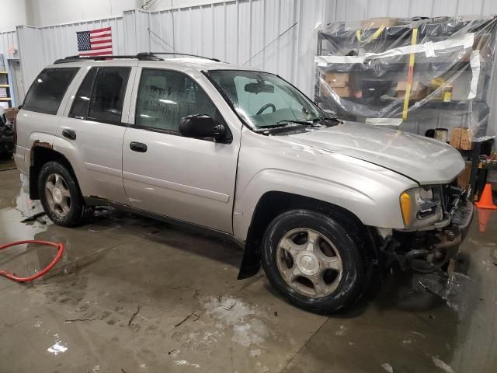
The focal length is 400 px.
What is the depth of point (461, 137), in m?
5.293
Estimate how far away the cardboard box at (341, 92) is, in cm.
594.5
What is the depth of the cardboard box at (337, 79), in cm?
595.7
